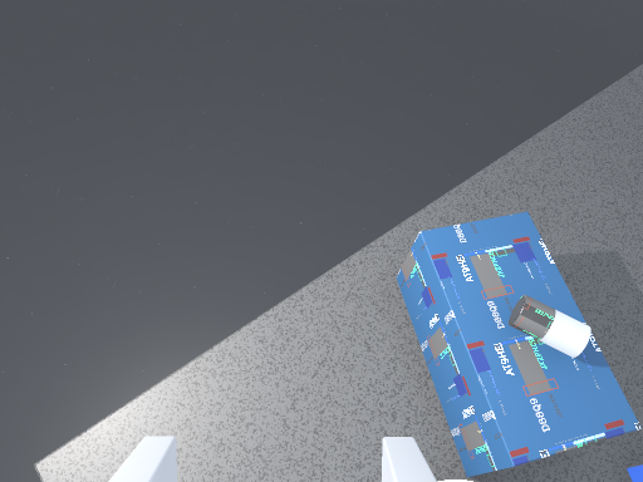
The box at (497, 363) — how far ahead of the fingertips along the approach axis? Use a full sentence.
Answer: Only counting the approach direction, the box at (497, 363) is forward of the fingertip plane by 20.8 centimetres.
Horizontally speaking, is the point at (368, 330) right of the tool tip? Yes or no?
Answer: yes
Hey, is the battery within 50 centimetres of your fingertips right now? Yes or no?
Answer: yes
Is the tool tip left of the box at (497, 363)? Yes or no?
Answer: yes
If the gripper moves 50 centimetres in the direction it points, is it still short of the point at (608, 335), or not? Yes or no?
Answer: no
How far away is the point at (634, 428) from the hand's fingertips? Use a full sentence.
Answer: Measured at the fingertips, my distance to the point at (634, 428) is 31.3 centimetres.
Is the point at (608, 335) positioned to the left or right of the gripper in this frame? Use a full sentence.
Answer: For alignment with the point at (608, 335), the direction of travel is right.
